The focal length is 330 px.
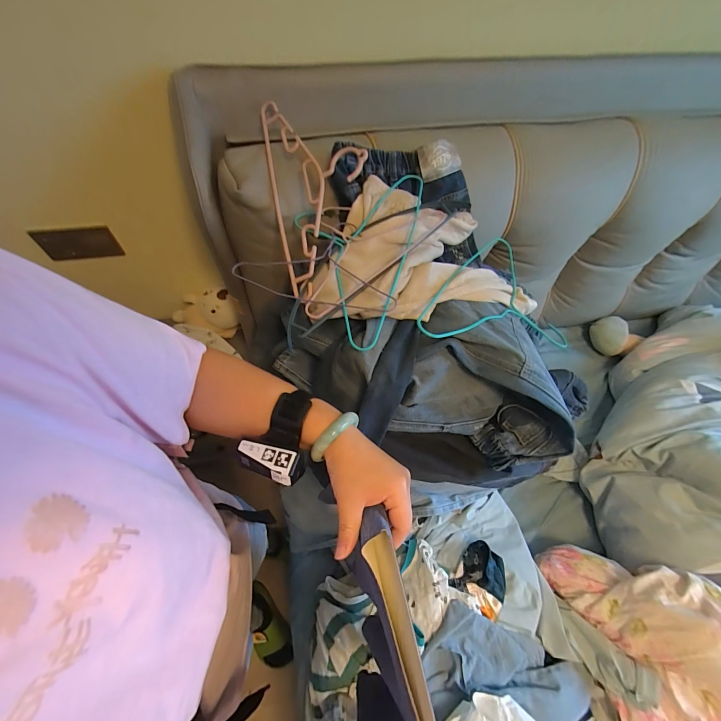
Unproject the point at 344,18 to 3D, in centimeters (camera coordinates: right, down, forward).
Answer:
(-2.1, -44.3, 42.2)

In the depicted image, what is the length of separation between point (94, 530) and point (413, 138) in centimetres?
78.2

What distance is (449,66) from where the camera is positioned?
2.022 ft

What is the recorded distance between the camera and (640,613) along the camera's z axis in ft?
1.948

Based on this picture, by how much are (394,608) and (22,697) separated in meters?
0.230

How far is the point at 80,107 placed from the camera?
0.576 metres

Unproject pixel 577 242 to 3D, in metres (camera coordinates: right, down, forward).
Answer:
(0.541, -0.295, 0.814)

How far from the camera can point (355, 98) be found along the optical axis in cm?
57.0

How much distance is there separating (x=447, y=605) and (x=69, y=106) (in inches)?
44.76

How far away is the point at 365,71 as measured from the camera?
0.600m

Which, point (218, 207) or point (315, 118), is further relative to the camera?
point (315, 118)

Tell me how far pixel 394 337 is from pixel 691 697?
821 millimetres

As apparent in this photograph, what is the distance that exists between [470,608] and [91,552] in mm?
660

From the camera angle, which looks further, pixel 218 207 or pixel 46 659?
pixel 218 207

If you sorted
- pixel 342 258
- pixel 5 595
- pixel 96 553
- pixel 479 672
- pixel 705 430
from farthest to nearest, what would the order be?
pixel 705 430, pixel 479 672, pixel 342 258, pixel 96 553, pixel 5 595

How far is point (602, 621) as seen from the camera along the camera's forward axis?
2.022ft

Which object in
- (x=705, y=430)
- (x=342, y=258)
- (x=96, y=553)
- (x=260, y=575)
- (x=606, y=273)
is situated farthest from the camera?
(x=260, y=575)

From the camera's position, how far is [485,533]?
735 mm

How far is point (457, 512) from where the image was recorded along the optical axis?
29.20 inches

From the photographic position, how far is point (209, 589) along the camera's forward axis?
0.267 meters

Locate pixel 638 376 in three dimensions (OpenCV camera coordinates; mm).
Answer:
(815, 46, 957)

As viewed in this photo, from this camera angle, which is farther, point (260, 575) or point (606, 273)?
point (260, 575)

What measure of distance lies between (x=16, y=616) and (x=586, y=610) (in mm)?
848
